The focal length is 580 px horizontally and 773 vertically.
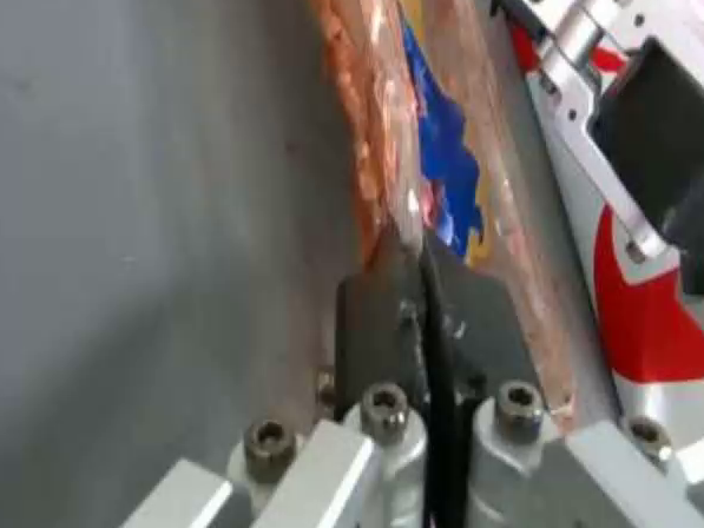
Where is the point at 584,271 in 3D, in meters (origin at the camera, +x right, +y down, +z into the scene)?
(0.153, 0.003, 0.374)

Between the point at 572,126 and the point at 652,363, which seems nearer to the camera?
the point at 572,126

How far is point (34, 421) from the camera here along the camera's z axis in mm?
85

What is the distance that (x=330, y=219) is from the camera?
163 mm

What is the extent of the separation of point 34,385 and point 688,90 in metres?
0.15

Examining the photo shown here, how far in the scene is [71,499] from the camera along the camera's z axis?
0.09 m

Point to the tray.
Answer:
[409,110]

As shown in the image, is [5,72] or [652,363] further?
[652,363]

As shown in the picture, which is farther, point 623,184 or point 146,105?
point 623,184

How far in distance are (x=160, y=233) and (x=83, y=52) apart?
0.099 ft

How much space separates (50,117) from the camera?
10.2 centimetres

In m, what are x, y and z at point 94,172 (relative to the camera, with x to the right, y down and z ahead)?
(-0.047, -0.013, 0.106)

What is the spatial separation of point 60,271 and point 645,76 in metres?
0.14

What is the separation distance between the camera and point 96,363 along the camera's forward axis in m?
0.10

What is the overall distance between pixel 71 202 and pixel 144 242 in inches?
0.57

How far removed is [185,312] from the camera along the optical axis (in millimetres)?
113

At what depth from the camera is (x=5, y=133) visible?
9.5 centimetres

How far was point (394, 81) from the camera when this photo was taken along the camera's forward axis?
0.14 meters
